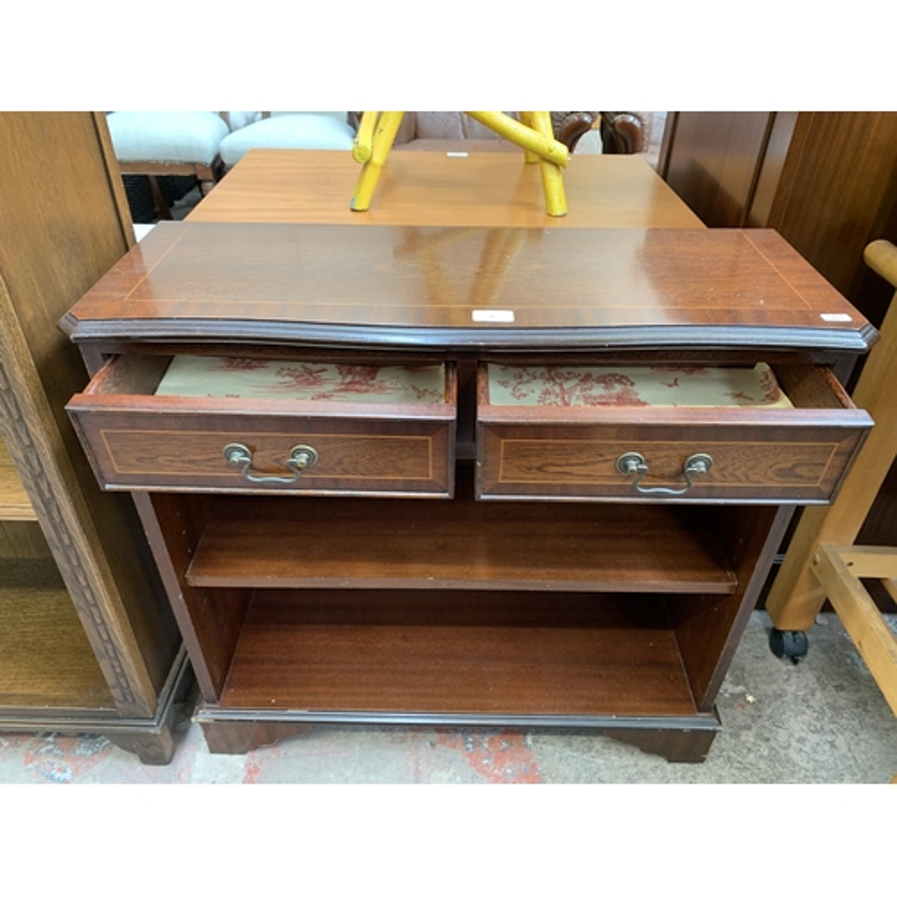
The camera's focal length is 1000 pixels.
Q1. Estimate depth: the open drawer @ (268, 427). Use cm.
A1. about 106.2 cm

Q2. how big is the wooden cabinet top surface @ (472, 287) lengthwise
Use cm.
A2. about 88.6 cm

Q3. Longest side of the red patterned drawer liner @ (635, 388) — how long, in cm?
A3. about 34.3 cm

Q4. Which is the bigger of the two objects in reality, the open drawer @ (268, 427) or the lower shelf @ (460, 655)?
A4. the lower shelf

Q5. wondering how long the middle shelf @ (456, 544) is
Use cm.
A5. about 68.9 cm

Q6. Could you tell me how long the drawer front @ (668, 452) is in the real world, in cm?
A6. about 40.5 cm

